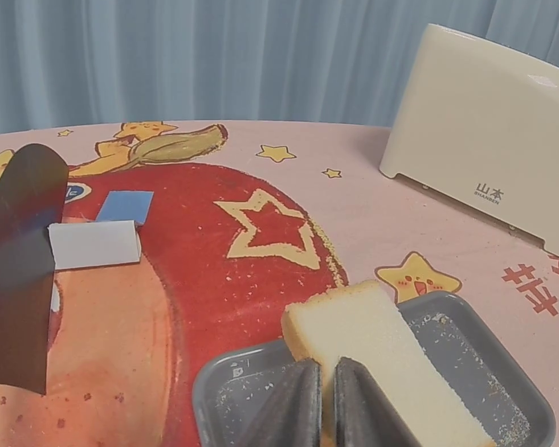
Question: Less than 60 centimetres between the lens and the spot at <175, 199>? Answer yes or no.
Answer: Yes

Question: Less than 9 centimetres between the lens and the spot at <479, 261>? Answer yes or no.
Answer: No

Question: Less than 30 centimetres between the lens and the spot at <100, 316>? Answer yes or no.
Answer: Yes

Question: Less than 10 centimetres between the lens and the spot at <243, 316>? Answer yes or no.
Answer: No

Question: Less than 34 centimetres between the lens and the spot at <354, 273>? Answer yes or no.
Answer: Yes

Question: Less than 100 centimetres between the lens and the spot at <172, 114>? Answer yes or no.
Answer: Yes

